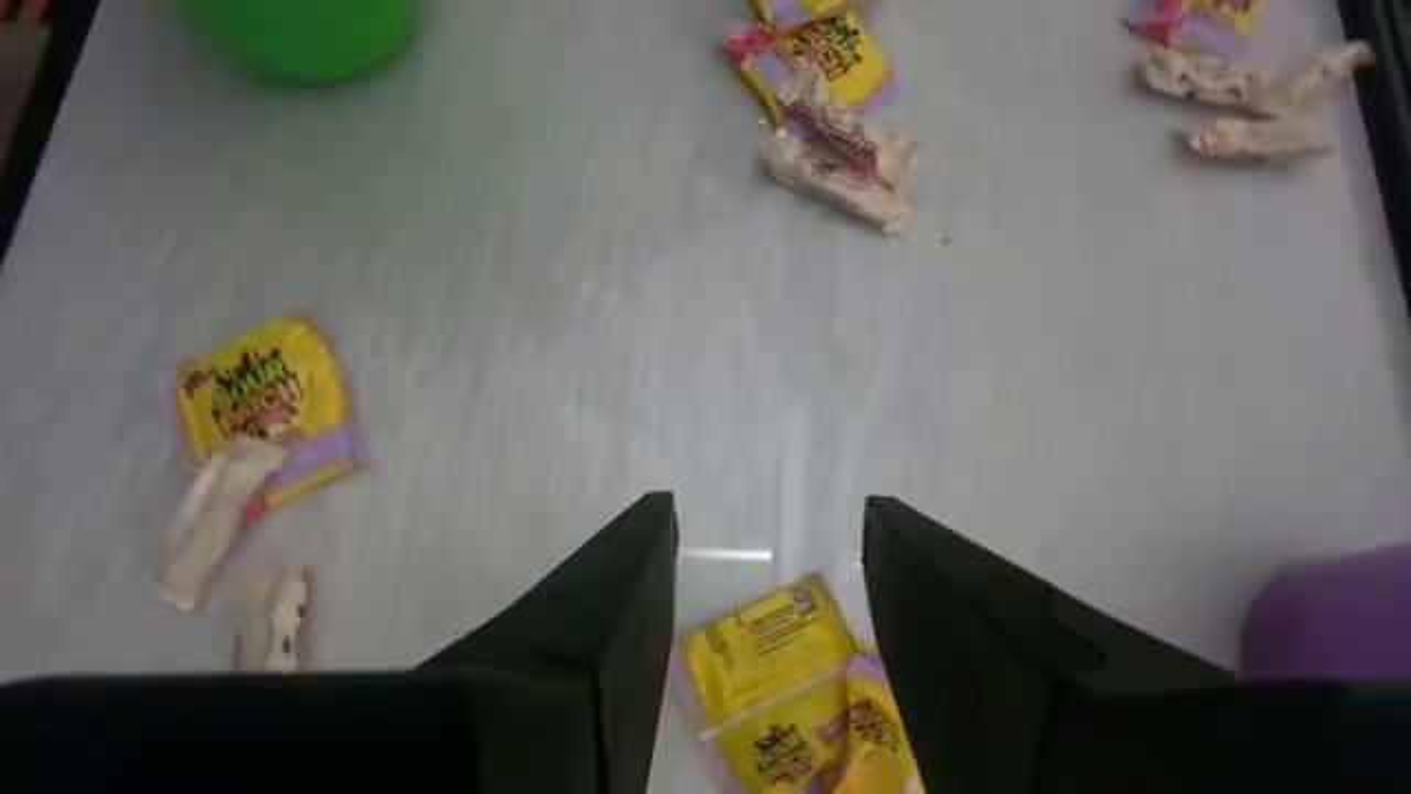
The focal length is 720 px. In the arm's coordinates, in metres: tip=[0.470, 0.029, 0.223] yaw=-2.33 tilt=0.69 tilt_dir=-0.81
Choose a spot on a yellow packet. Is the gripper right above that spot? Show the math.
Yellow packet: at (770, 660)
Going straight down, the gripper lands at: (713, 604)
Offset right in the image: about 0.024 m
Offset up in the image: about -0.024 m
Image right, in the arm's axes = (cos(yaw), sin(yaw)) = (cos(-2.33), sin(-2.33)) = (-0.688, -0.725)
Image up, in the arm's axes = (-sin(yaw), cos(yaw)) = (0.725, -0.688)
Move = offset right * image right + offset up * image up = 0.024 * (-0.688, -0.725) + (-0.024) * (0.725, -0.688) = (-0.034, -0.001) m
New position = tip + move = (0.470, 0.029) + (-0.034, -0.001) = (0.436, 0.028) m
Length of the move = sqrt((-0.034)^2 + (-0.001)^2) = 0.034 m
Lined up (within 0.02 m)? 0.034 >= 0.02, so no
